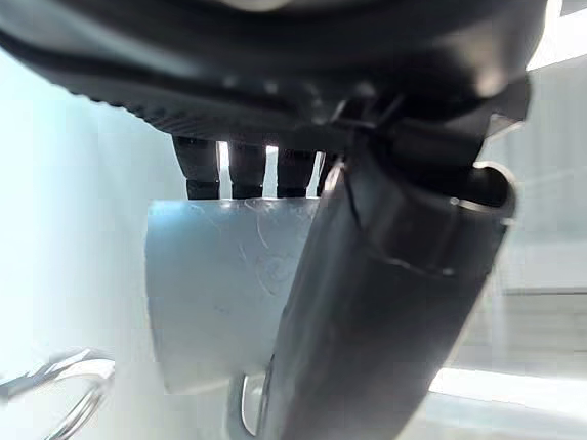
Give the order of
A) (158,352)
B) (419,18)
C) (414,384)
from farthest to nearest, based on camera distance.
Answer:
1. (158,352)
2. (414,384)
3. (419,18)

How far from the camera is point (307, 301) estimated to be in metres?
0.07

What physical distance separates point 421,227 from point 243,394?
82 millimetres

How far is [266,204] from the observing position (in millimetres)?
113

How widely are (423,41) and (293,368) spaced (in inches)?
2.62

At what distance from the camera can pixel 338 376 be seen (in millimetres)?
63

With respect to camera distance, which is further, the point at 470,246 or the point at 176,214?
the point at 176,214

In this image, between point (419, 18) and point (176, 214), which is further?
point (176, 214)

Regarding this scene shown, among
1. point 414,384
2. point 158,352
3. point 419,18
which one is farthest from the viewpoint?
point 158,352

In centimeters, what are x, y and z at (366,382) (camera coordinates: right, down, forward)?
(1.5, 3.4, 6.3)

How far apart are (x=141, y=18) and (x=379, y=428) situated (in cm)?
8.9

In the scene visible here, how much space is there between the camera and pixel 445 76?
4.6cm

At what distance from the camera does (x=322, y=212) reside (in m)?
0.06

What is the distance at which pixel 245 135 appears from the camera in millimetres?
74

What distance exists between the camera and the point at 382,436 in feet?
0.23

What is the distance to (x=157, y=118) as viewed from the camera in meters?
0.07

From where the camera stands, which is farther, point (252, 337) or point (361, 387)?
point (252, 337)

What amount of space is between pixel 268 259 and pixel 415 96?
0.218 ft

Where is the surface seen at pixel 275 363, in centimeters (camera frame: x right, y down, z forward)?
(-0.5, 3.6, 7.8)

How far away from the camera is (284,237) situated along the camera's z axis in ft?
0.34

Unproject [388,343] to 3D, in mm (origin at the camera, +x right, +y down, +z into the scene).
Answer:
(19, 24, 59)

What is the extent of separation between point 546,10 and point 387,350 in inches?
2.36

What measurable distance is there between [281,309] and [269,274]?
0.01 m
